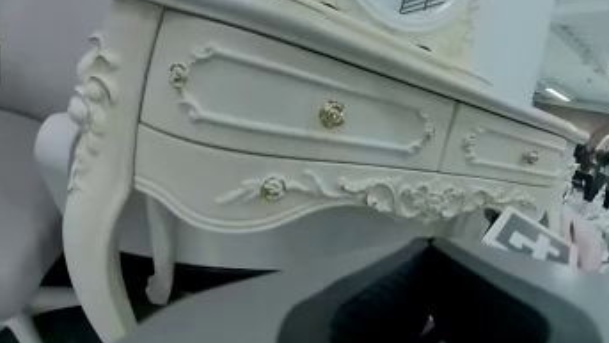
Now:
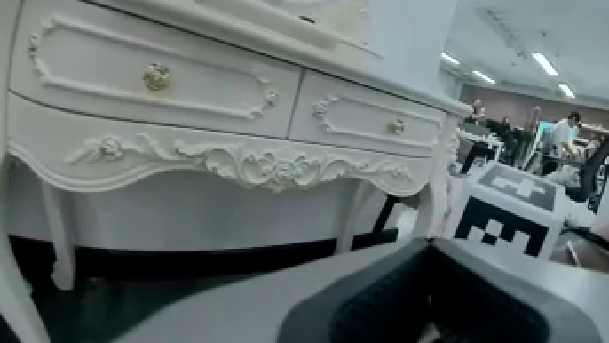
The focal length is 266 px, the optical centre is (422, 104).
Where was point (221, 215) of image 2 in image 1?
[327, 237]
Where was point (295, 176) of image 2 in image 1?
[442, 208]
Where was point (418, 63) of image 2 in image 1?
[518, 87]
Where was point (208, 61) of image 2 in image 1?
[377, 97]
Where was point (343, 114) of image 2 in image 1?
[486, 146]
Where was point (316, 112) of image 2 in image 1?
[465, 145]
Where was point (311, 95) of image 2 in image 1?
[462, 128]
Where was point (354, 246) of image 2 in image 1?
hidden
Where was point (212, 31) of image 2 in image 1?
[383, 66]
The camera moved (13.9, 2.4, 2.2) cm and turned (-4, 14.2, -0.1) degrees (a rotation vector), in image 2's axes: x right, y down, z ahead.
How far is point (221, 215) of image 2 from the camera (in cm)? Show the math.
Same point in image 1: (327, 237)
Lens distortion: too large to triangulate
Depth ≈ 67.9 cm
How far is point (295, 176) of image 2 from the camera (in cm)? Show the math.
Same point in image 1: (442, 208)
Lens distortion: too large to triangulate
Depth ≈ 41.8 cm
